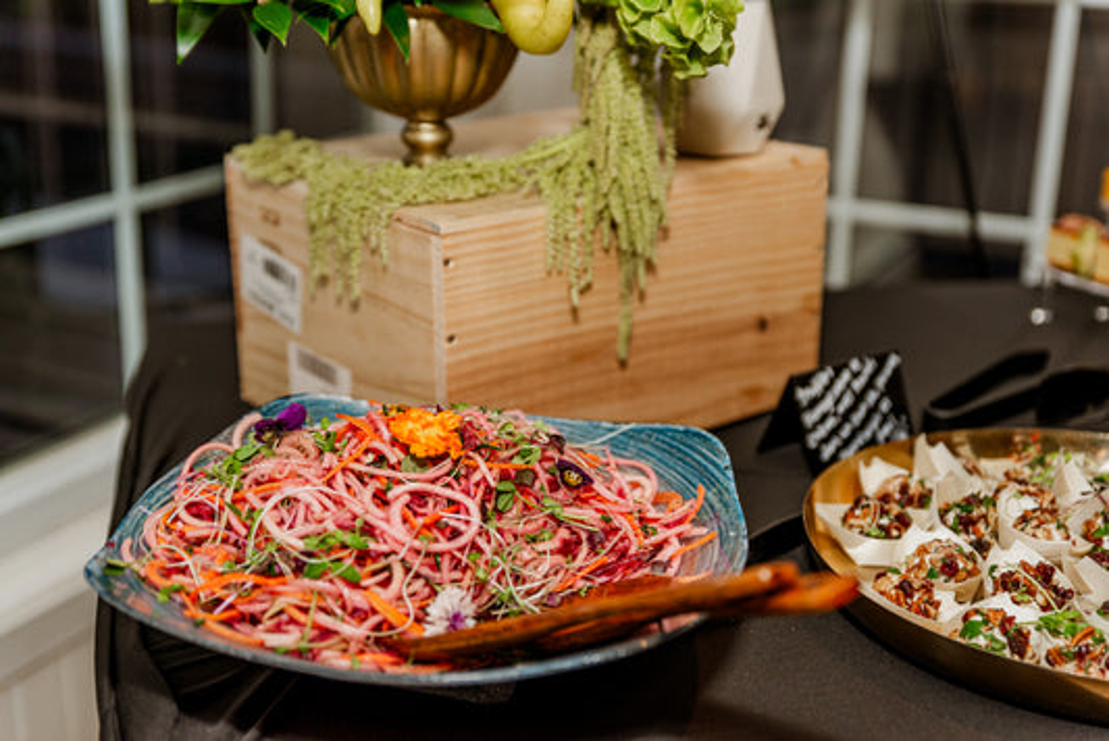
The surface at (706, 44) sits 120 centimeters from the camera.
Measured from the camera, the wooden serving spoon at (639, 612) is 90 centimeters away.
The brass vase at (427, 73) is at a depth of 127 centimeters.
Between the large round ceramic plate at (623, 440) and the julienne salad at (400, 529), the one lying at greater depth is the large round ceramic plate.
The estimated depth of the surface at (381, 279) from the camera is 127 centimeters.
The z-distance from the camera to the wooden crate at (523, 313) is 127 centimeters.
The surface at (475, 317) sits 124 centimeters from the camera.
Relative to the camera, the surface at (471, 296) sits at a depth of 123 centimeters.
